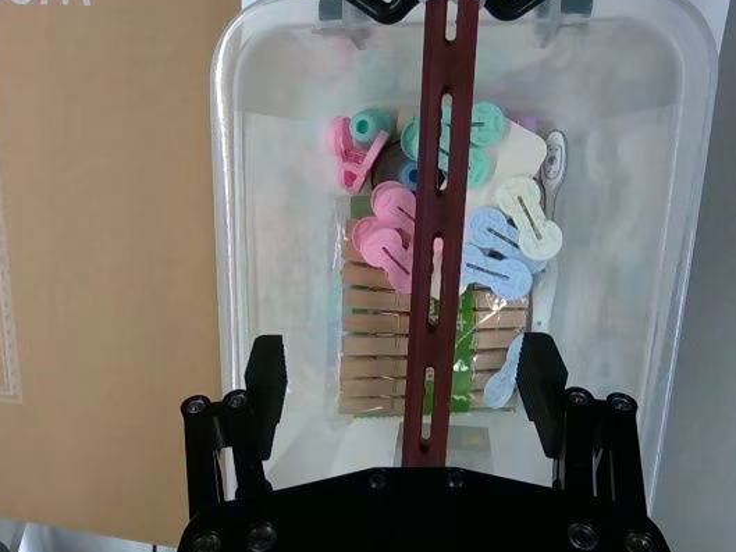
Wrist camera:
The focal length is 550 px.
* **range to pixel <376, 167>:** 0.351 metres.
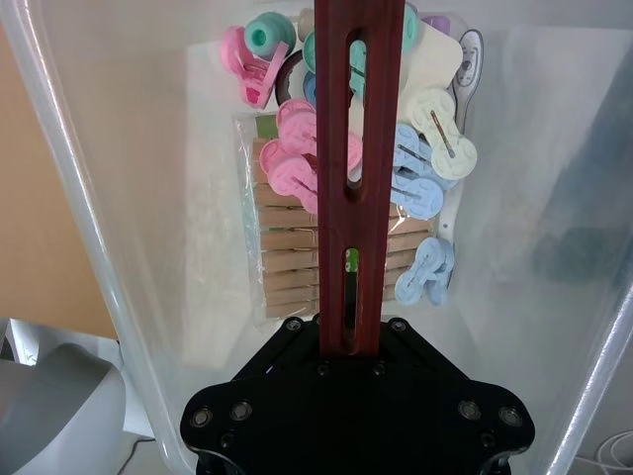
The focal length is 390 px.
* **range to pixel <35, 254>:** 0.432 metres.
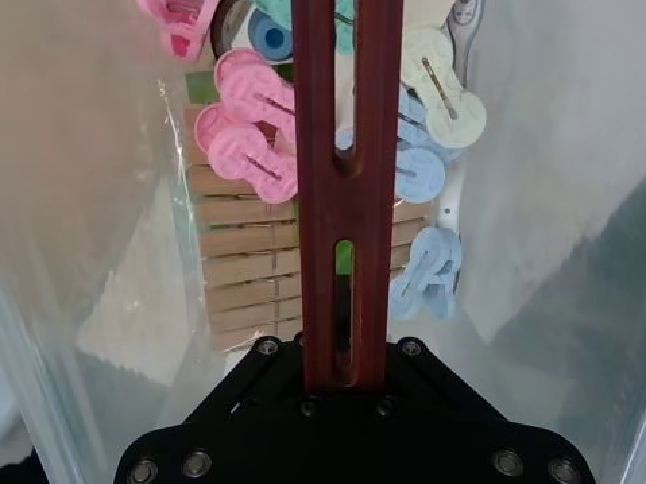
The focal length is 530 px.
* **range to pixel <356, 445>:** 0.115 metres.
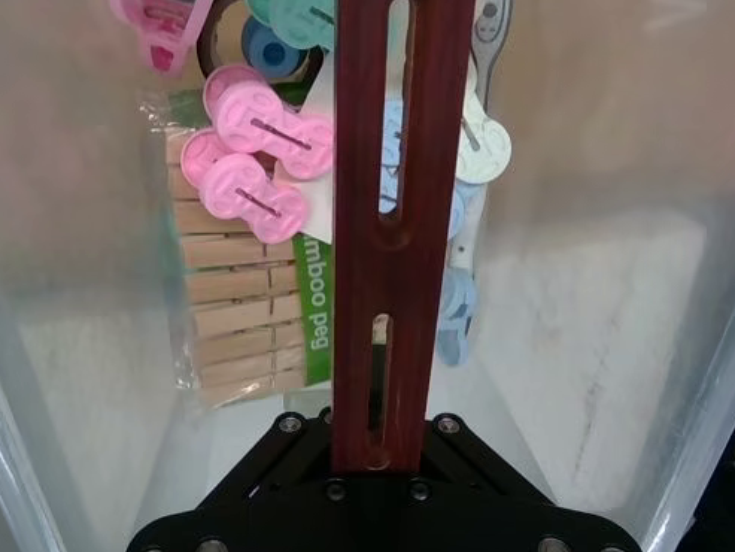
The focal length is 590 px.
* **range to pixel <327, 528>:** 0.113 metres.
